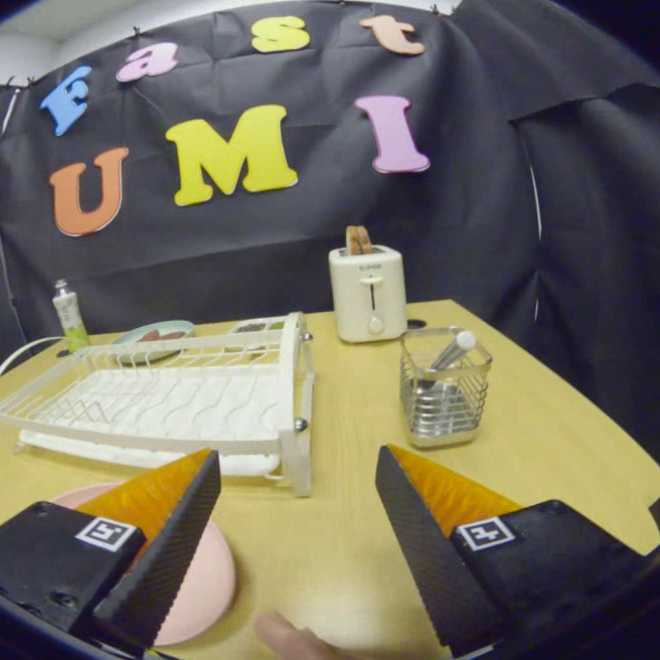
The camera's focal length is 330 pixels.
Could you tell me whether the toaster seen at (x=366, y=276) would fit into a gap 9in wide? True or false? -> true
